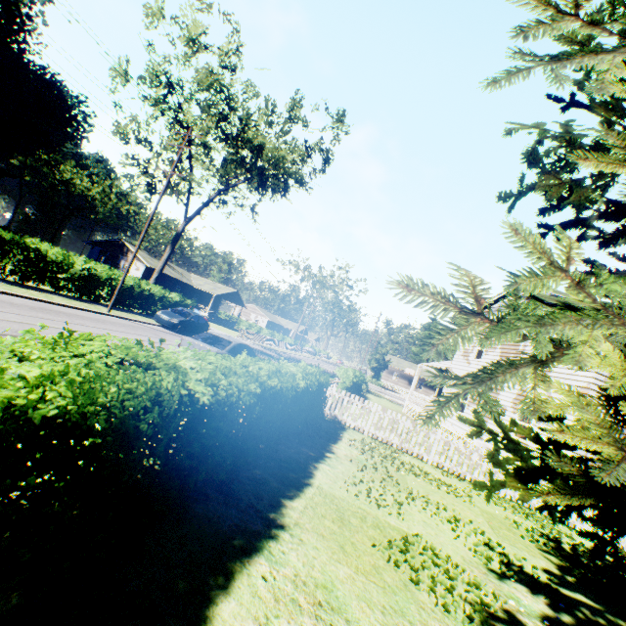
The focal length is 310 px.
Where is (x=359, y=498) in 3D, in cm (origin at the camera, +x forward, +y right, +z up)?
(629, 93, -373)

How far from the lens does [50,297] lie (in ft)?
49.5

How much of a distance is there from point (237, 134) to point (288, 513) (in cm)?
2472

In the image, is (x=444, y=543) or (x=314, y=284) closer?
(x=444, y=543)

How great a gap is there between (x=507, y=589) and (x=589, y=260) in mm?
5378

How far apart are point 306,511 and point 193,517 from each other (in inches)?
77.1

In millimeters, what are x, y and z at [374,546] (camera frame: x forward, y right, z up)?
(4852, 948, -3616)

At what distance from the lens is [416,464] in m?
10.9

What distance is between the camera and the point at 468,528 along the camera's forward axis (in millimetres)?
7004

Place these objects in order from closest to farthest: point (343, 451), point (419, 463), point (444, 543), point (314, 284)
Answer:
1. point (444, 543)
2. point (343, 451)
3. point (419, 463)
4. point (314, 284)

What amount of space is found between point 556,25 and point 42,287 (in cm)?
2378

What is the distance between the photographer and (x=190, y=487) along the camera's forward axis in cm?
397

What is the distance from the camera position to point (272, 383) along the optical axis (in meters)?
5.66

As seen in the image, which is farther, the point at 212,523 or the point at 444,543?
the point at 444,543

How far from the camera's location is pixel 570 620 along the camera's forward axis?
4.93 meters

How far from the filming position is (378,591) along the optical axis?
3908 mm

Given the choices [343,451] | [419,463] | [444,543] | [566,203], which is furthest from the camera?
[419,463]

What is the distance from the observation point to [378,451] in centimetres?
1038

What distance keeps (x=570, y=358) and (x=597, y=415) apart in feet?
1.67

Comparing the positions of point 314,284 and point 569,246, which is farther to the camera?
point 314,284

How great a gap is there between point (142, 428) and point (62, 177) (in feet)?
260

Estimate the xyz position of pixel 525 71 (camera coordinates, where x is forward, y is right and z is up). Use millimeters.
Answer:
(2963, 2014, 2282)

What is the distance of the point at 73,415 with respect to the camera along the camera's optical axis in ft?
6.89
